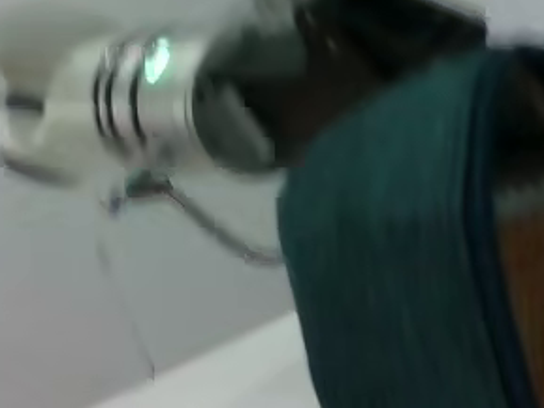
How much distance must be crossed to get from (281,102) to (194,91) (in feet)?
0.11

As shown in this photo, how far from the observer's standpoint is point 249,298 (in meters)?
1.50

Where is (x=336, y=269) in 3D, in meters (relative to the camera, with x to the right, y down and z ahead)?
(0.011, 0.012, 0.203)

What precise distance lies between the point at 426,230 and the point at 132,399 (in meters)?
0.64

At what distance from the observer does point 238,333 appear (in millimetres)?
1506

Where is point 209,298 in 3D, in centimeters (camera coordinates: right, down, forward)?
(-8.1, 12.3, 149.3)

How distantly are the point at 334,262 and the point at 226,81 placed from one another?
0.23m

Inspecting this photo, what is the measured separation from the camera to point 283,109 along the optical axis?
42.3cm

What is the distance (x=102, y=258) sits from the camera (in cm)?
146.5

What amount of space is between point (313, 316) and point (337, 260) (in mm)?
13

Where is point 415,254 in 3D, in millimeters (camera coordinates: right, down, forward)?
(24, 9, 193)

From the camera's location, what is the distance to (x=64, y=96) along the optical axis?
48.0 cm

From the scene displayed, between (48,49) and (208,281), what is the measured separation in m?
1.00

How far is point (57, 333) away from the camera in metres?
1.48

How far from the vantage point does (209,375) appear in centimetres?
78.6

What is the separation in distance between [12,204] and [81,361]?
22.5cm

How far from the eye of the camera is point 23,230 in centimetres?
144.8

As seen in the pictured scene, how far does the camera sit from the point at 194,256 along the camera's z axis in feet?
4.86
